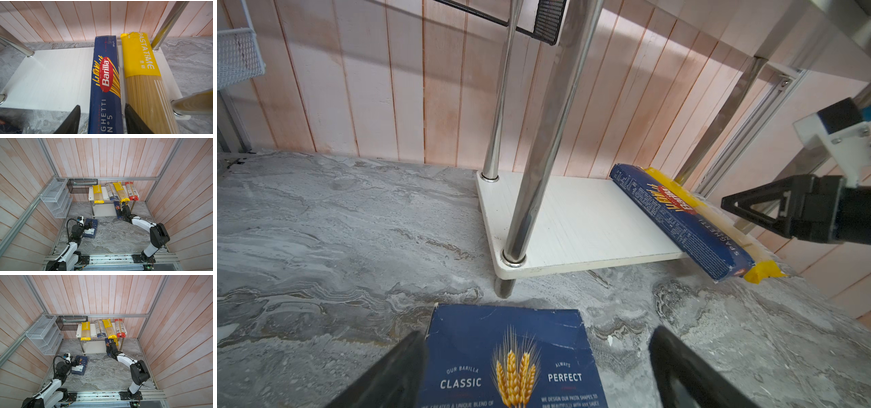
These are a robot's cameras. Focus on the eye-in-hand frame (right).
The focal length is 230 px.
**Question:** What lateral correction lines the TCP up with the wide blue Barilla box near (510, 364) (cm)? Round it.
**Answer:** 2 left

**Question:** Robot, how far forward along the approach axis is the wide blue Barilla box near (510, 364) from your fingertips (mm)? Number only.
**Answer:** 43

